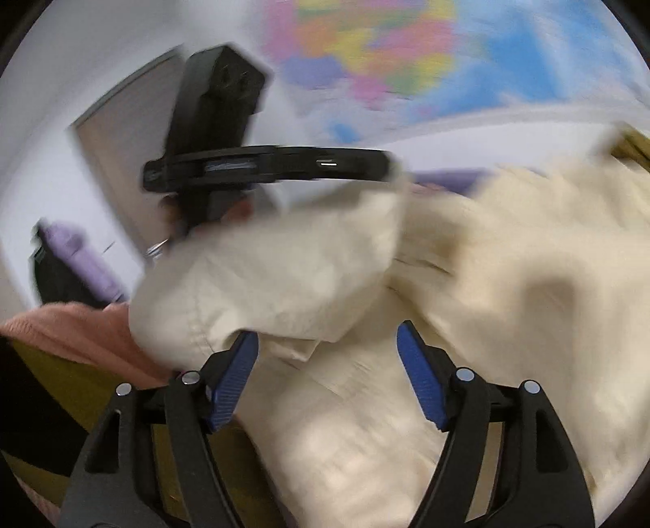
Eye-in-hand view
> Is the surface at (364, 428) nearer the camera than the surface at (313, 96), or is it the reverse?
the surface at (364, 428)
> How much farther from the camera is the surface at (148, 136) than the surface at (206, 458) in cm?
118.5 cm
> Nearer to camera: the surface at (317, 419), or the surface at (360, 439)?
the surface at (360, 439)
> Could you estimate how far the surface at (533, 174) is from the camera in cm?
24.3 cm
